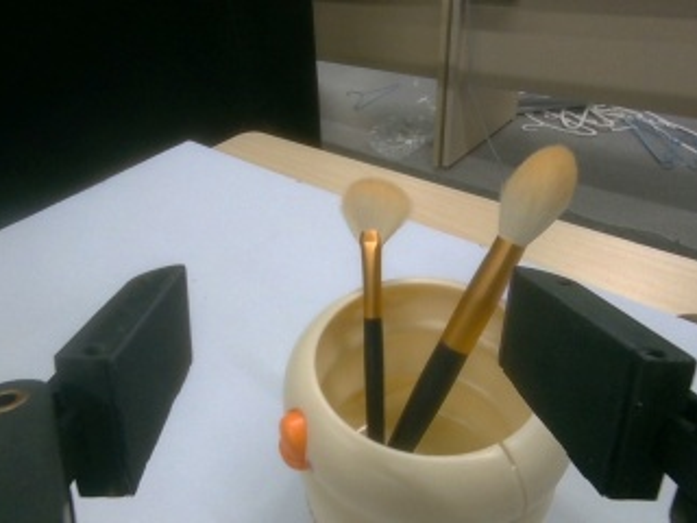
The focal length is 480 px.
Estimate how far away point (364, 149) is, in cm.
220.0
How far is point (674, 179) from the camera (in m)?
1.737
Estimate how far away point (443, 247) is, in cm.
38.4
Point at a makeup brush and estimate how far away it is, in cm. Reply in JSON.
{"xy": [539, 190], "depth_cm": 16.5}
